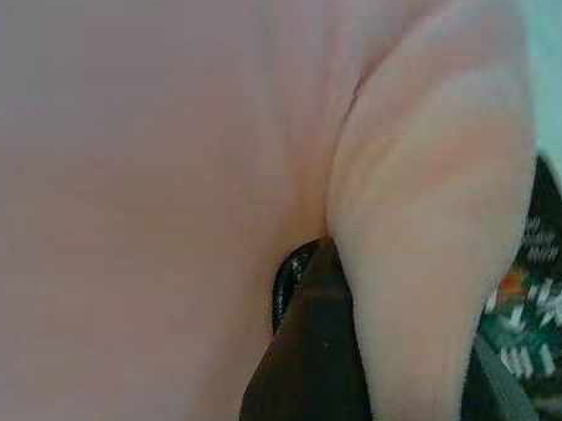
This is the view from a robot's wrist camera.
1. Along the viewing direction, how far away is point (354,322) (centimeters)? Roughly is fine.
6 cm
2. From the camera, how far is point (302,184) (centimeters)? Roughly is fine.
10 cm
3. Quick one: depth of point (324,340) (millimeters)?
61 mm
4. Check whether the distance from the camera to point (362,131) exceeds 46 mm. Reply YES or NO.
YES
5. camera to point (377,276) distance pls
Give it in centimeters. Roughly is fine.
7 cm
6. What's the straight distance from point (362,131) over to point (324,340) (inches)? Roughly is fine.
2 in
